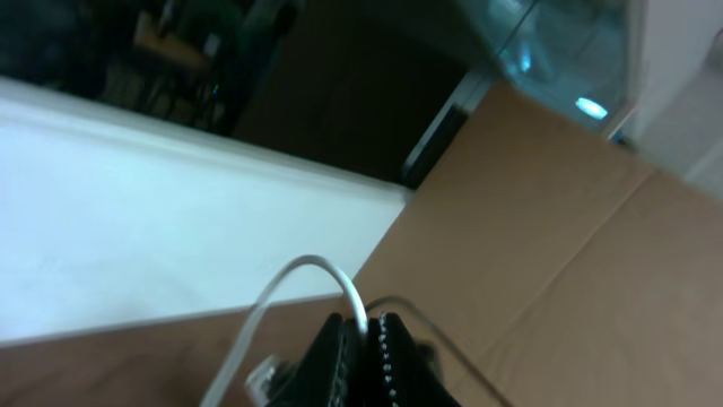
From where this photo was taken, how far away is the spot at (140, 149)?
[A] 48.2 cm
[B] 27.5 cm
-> [A]
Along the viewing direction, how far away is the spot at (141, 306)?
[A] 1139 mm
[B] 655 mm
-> [B]
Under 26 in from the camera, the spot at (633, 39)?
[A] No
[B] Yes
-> [A]
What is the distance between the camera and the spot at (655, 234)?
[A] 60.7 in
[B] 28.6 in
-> [B]
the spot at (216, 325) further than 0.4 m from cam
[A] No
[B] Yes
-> [B]
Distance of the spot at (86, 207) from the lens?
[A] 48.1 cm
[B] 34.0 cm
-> [A]
